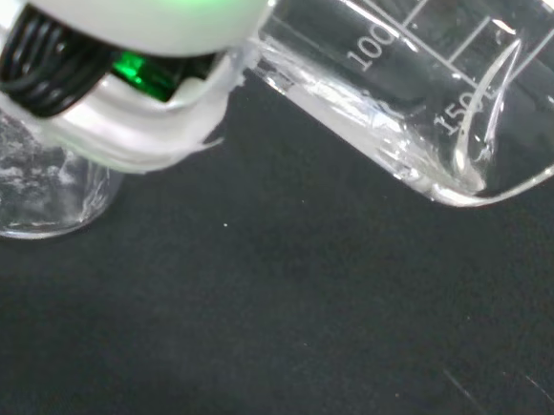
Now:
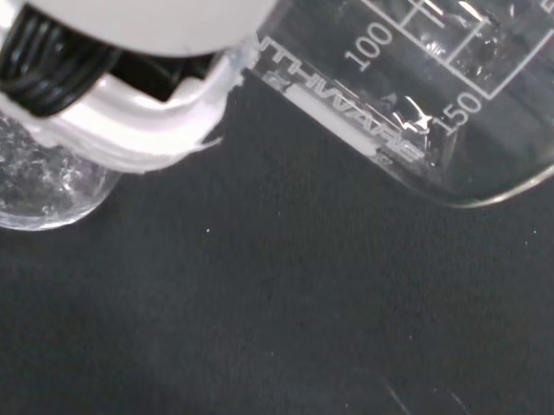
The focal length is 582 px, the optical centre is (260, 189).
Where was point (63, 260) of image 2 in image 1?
[72, 264]
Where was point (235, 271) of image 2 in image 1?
[256, 262]
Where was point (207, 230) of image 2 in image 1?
[223, 224]
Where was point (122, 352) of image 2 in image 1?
[138, 350]
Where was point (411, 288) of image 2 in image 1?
[463, 266]
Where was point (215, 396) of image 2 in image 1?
[243, 391]
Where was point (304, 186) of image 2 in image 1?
[327, 172]
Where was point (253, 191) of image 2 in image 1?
[271, 181]
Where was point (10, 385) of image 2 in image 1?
[20, 389]
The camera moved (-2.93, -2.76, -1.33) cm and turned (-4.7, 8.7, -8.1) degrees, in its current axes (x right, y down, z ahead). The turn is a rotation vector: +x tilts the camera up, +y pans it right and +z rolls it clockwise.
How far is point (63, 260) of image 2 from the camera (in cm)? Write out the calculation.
Match in image 1: (72, 264)
Lens distortion: small
Corrected for the turn = (72, 264) rotated by (4.7, -8.7, 8.1) degrees = (-36, 184)
Disparity in x = -36 − 63 = -99 px
Pixels from centre = -36 − 260 = -296 px
Depth = (focal length × move right − pixels from centre × move ahead) / disparity = (582 × (-2.93) − (-296) × (-1.33)) / (-99) = (-1705.26 − 393.68) / (-99) = -2098.94 / (-99) = 21.2 cm
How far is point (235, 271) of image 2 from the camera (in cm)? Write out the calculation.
Match in image 1: (256, 262)
Lens distortion: small
Corrected for the turn = (256, 262) rotated by (4.7, -8.7, 8.1) degrees = (160, 207)
Disparity in x = 160 − 235 = -75 px
Pixels from centre = 160 − 260 = -100 px
Depth = (focal length × move right − pixels from centre × move ahead) / disparity = (582 × (-2.93) − (-100) × (-1.33)) / (-75) = (-1705.26 − 133) / (-75) = -1838.26 / (-75) = 24.5 cm
